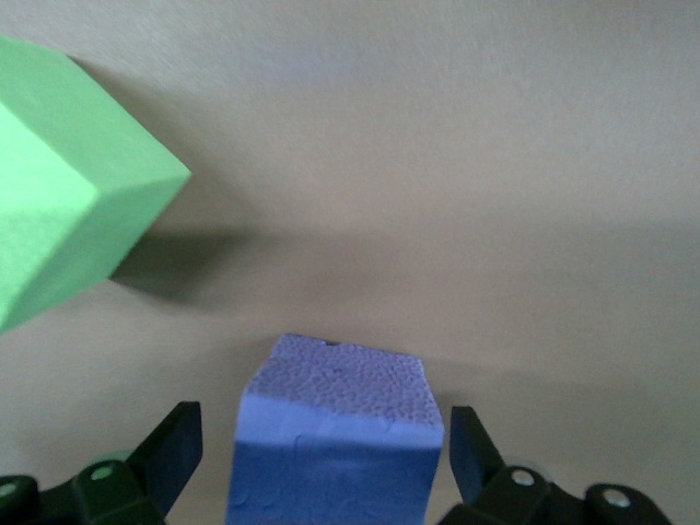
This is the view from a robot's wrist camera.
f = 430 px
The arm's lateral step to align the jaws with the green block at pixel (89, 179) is 2.1 inches to the left.
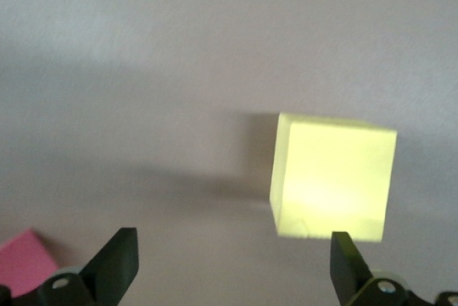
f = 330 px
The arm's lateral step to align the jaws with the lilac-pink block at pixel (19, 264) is 5.7 inches to the left.
